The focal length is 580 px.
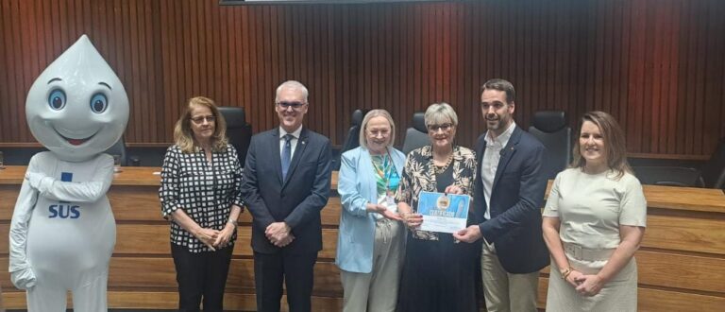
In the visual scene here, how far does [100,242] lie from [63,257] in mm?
149

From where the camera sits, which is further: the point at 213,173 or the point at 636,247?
the point at 213,173

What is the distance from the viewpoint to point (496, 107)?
2.37 m

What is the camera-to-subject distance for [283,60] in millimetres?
6500

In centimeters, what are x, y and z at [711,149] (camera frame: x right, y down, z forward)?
(349, -6, 584)

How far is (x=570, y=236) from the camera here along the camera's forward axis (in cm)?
215

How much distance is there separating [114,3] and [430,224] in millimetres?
5189

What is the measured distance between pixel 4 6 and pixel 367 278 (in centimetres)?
560

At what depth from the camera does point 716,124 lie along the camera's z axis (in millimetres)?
5754

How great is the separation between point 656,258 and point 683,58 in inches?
141

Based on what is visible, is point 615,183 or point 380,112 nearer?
point 615,183

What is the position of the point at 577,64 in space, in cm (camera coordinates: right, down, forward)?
(223, -95, 605)

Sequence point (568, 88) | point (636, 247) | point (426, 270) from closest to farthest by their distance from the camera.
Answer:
1. point (636, 247)
2. point (426, 270)
3. point (568, 88)

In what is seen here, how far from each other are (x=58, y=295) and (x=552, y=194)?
2044mm

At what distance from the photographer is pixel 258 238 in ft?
8.64

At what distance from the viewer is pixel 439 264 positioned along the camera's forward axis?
2.52 meters

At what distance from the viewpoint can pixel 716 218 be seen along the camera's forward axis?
2.83 meters

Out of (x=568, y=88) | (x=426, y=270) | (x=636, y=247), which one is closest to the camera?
(x=636, y=247)

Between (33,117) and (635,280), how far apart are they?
2.39 meters

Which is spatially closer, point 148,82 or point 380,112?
point 380,112

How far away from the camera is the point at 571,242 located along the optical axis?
2.15 meters

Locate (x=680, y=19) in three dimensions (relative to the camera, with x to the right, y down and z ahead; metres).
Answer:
(3.10, -1.33, 5.70)

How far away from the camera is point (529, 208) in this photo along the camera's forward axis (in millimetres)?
2348
